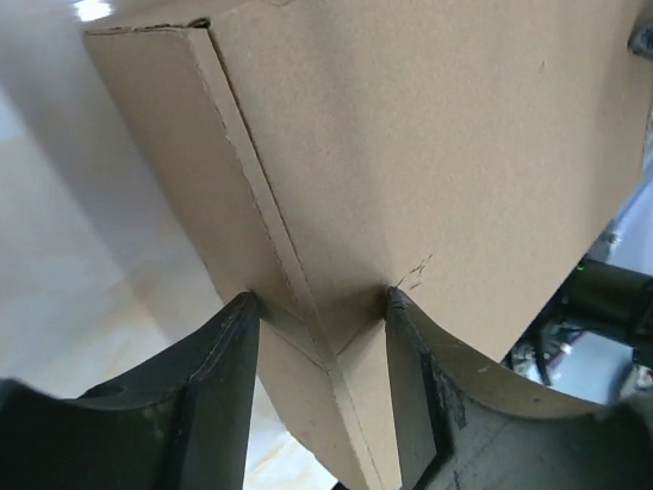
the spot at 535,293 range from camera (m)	0.23
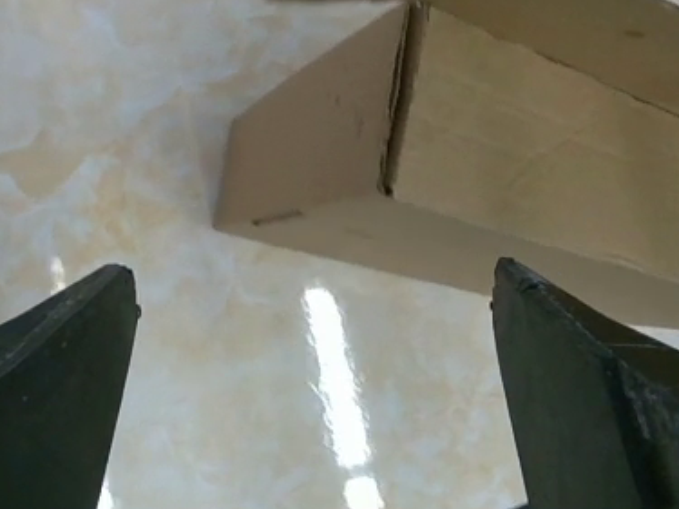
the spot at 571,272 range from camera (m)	0.26
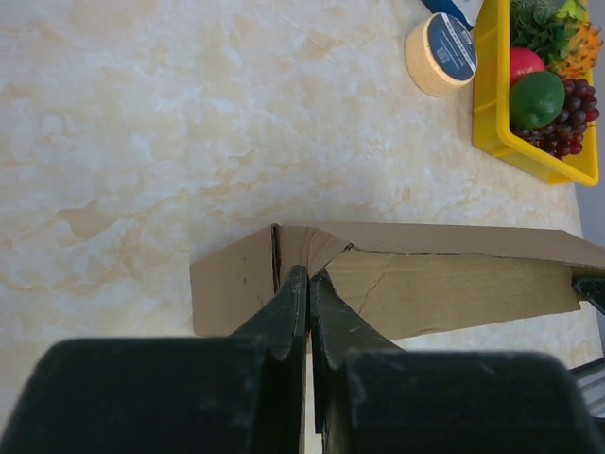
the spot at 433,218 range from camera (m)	0.49
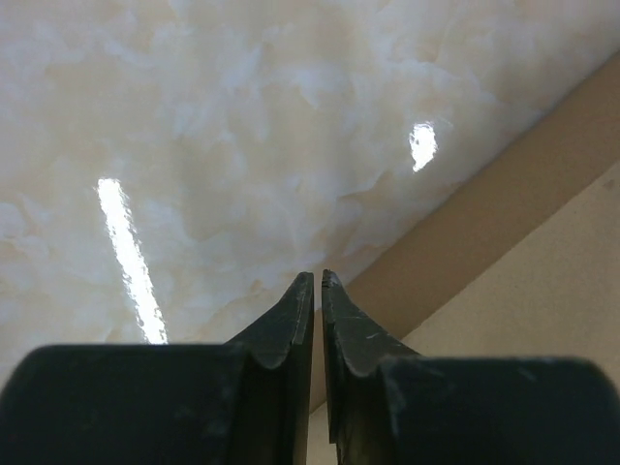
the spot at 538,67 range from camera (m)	0.17
